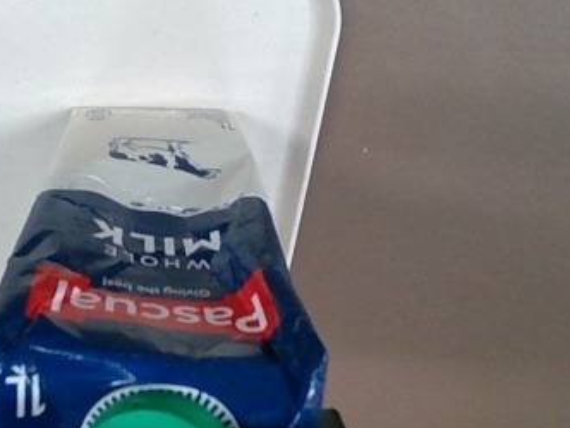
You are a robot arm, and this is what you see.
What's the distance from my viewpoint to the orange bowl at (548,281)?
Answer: no orange bowl visible
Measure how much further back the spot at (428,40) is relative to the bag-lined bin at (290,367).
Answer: not in the image
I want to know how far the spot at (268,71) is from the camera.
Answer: ~0.299 m
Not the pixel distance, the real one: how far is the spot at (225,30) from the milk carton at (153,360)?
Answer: ~0.199 m
